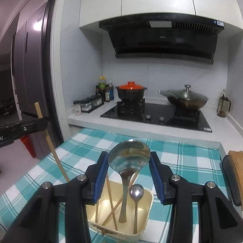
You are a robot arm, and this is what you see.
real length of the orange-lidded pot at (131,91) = 203 mm
